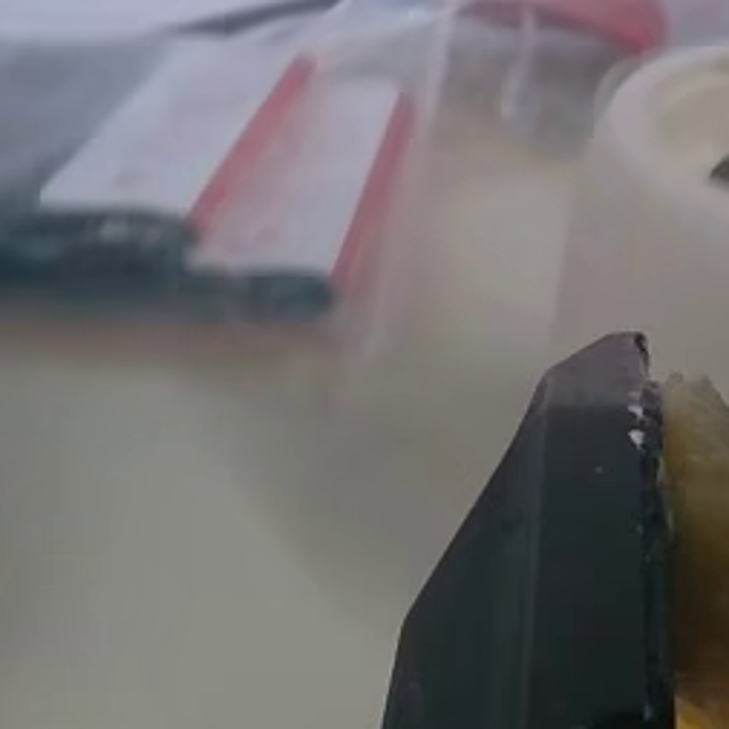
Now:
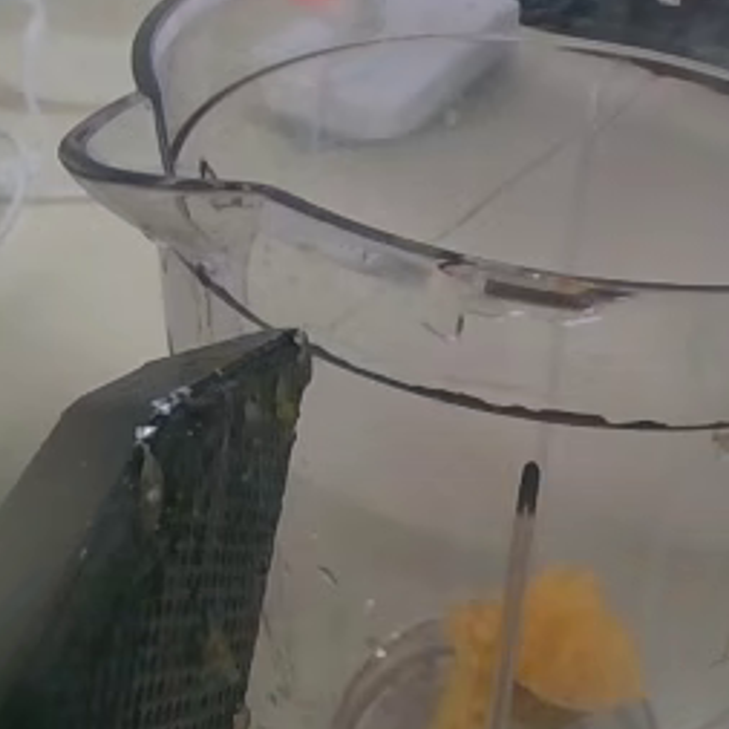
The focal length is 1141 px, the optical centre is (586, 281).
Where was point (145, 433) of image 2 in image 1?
on the gripper
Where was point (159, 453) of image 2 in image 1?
on the gripper
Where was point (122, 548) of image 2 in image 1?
on the gripper
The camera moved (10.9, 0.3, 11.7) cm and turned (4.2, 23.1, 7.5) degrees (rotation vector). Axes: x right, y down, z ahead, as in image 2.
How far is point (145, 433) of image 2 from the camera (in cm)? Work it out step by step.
Same point in image 1: it moves with the camera, so can't triangulate
Depth ≈ 7.0 cm
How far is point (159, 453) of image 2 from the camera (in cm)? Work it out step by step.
Same point in image 1: it moves with the camera, so can't triangulate
Depth ≈ 7.0 cm
